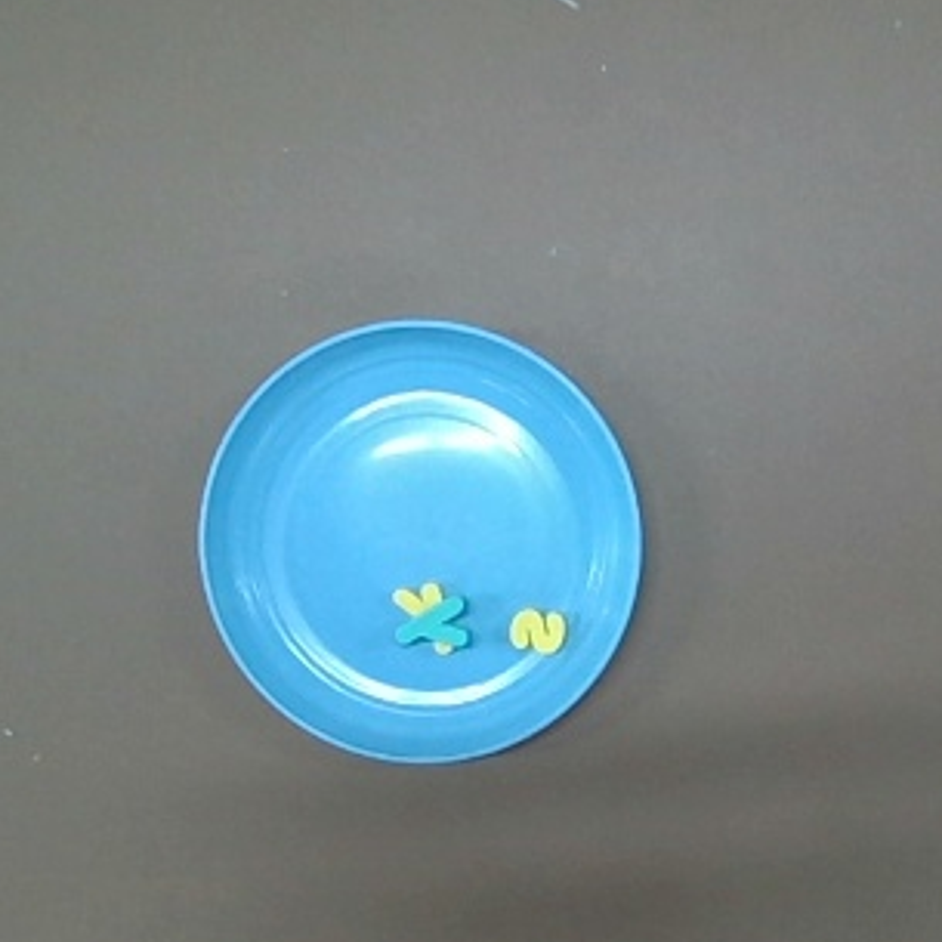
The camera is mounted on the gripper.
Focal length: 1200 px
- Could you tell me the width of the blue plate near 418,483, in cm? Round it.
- 20 cm.
